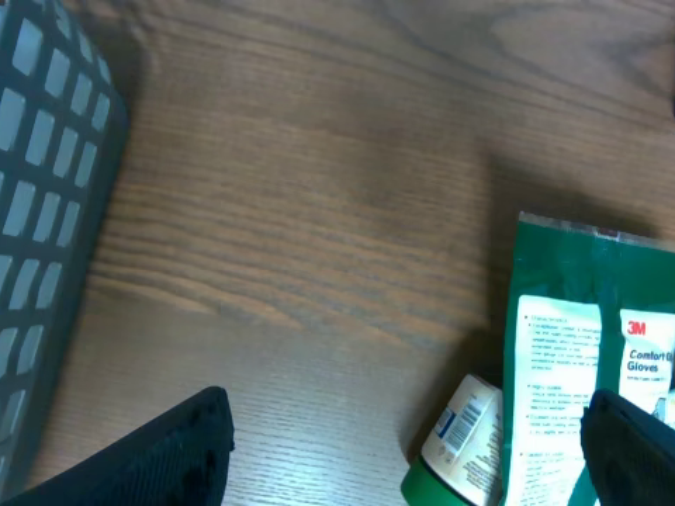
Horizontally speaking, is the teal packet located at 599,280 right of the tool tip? Yes.
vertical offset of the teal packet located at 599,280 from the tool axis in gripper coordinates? Down by 5.7 centimetres.
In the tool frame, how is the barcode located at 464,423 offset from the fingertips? Right by 3.5 centimetres, down by 13.0 centimetres, forward by 12.0 centimetres.
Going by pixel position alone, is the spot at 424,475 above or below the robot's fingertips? Below.
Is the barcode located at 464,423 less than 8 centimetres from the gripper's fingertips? No.
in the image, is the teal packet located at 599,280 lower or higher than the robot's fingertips Higher.
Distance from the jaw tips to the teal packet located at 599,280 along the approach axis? About 15.8 centimetres.
